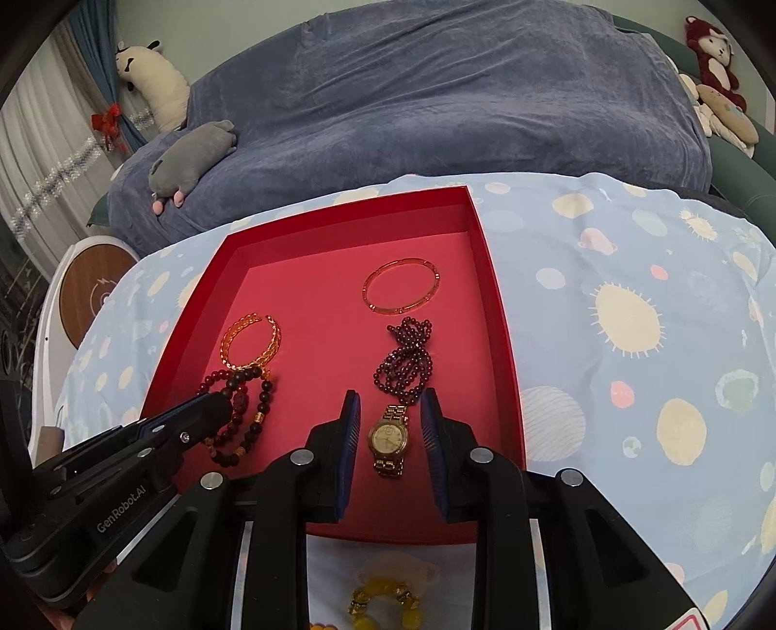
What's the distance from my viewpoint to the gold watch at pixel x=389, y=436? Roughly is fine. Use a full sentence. The gold watch at pixel x=389, y=436 sits 0.15 meters from the camera.
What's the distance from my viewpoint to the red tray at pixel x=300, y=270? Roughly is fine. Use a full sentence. The red tray at pixel x=300, y=270 sits 0.28 meters from the camera.
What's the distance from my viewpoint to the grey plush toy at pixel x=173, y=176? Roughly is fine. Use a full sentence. The grey plush toy at pixel x=173, y=176 sits 0.79 meters from the camera.
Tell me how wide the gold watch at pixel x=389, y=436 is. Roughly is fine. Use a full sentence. To fit around the gold watch at pixel x=389, y=436, the fingers should spread 0.02 meters.
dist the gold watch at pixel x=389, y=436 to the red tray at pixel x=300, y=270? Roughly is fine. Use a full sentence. As the crow flies, the gold watch at pixel x=389, y=436 to the red tray at pixel x=300, y=270 is 0.19 meters.
